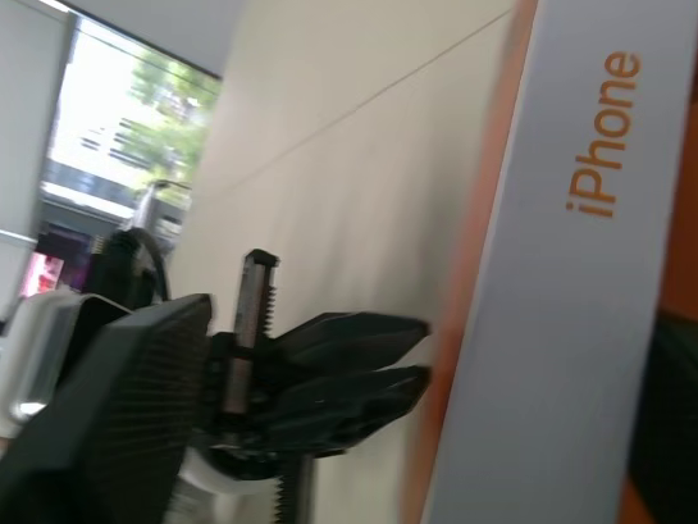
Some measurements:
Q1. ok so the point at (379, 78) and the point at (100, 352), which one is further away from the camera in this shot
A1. the point at (379, 78)

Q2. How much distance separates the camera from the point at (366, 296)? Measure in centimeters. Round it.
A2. 26 centimeters

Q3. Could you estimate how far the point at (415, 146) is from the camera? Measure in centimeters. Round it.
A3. 26 centimeters

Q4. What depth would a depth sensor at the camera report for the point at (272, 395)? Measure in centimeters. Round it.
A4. 18 centimeters

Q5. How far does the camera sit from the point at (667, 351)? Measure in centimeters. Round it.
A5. 6 centimeters

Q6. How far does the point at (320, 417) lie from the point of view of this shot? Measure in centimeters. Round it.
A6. 15 centimeters

